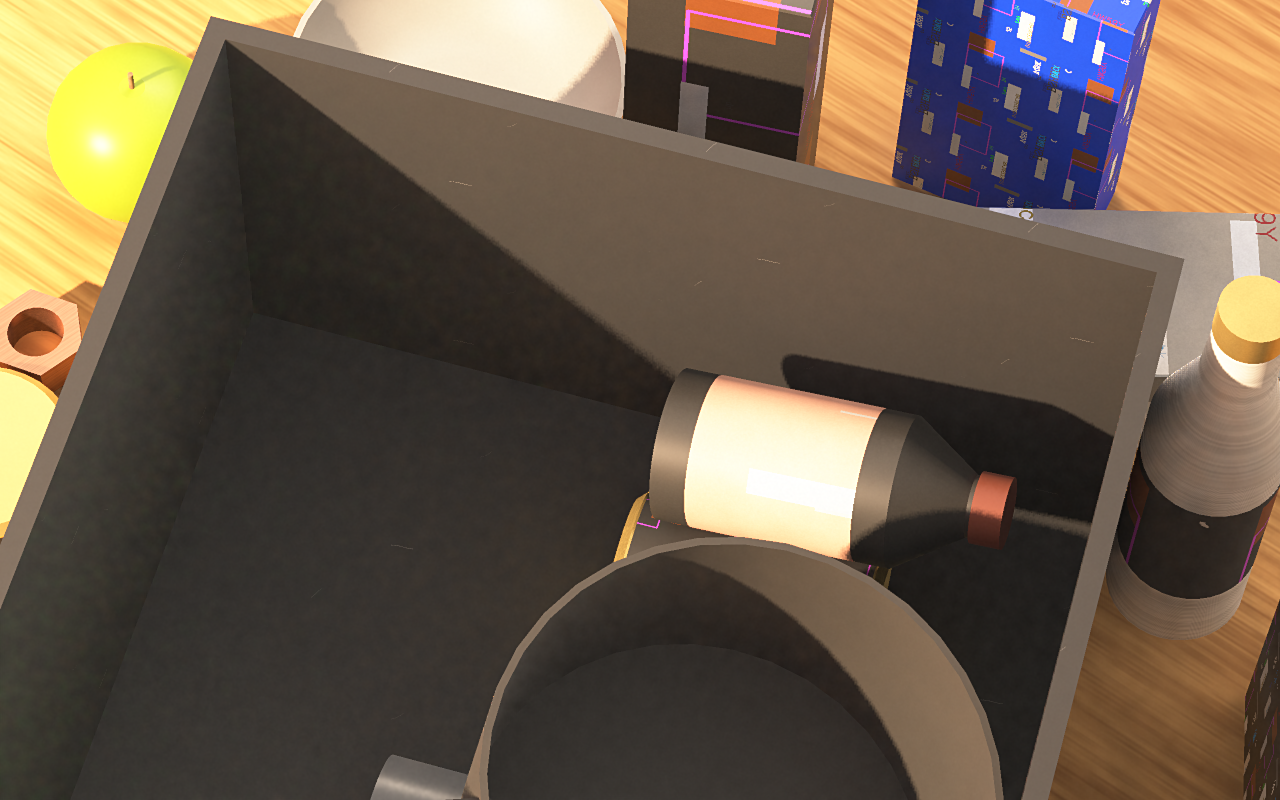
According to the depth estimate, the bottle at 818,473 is 1.71 m from the camera.
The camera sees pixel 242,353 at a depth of 1.88 m.
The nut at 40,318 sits 1.88 m from the camera.
